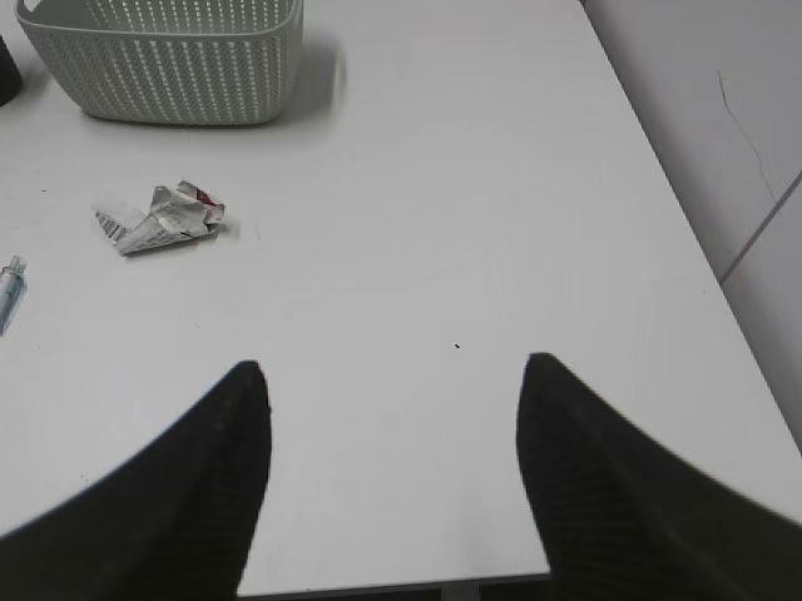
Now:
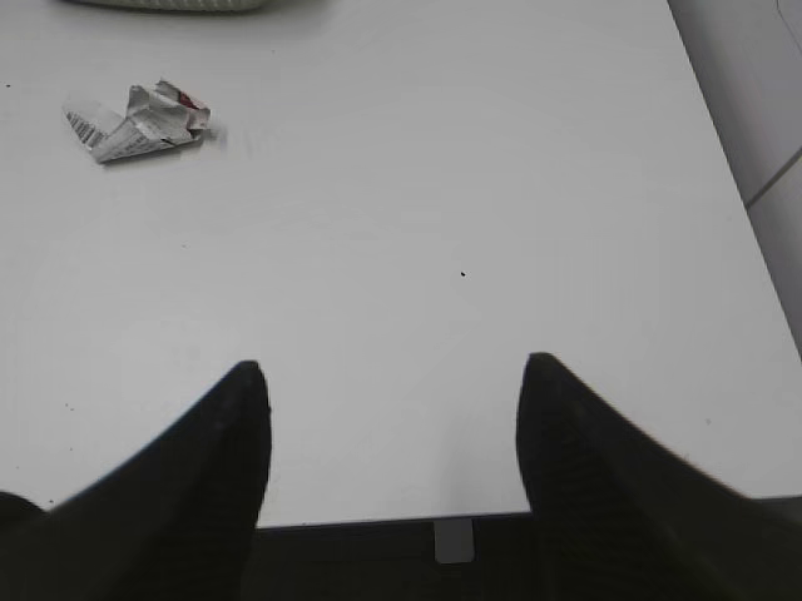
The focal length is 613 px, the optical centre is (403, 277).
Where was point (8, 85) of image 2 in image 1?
[43, 190]
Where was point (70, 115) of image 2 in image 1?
[99, 214]
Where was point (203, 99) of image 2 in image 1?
[219, 197]
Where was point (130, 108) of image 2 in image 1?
[154, 206]
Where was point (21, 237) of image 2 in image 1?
[47, 321]
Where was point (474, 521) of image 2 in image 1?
[481, 588]
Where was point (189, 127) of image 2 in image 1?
[206, 221]
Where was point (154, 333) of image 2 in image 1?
[167, 407]
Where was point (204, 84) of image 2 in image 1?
[221, 186]
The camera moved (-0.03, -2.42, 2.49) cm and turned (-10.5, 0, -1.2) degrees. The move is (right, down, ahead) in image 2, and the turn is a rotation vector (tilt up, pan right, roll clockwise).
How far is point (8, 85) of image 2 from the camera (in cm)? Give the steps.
In image 1: (43, 190)
Lens distortion: small
Corrected for the turn = (43, 190) rotated by (10.5, 0, 1.2) degrees = (30, 63)
Parallax in x = 30 - 8 = 22 px
Pixels from centre = 30 - 403 = -373 px
Depth = (focal length * move right - pixels from centre * move ahead) / parallax = (613 * (-0.03) - (-373) * 2.49) / 22 = (-18.39 - (-928.77)) / 22 = 910.38 / 22 = 41.4 cm
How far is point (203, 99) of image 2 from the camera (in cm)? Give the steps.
In image 1: (219, 197)
Lens distortion: small
Corrected for the turn = (219, 197) rotated by (10.5, 0, 1.2) degrees = (214, 75)
Parallax in y = 75 - 99 = -24 px
Pixels from centre = 75 - 277 = -202 px
Depth = (focal length * move down - pixels from centre * move ahead) / parallax = (613 * (-2.42) - (-202) * 2.49) / (-24) = (-1483.46 - (-502.98)) / (-24) = -980.48 / (-24) = 40.9 cm
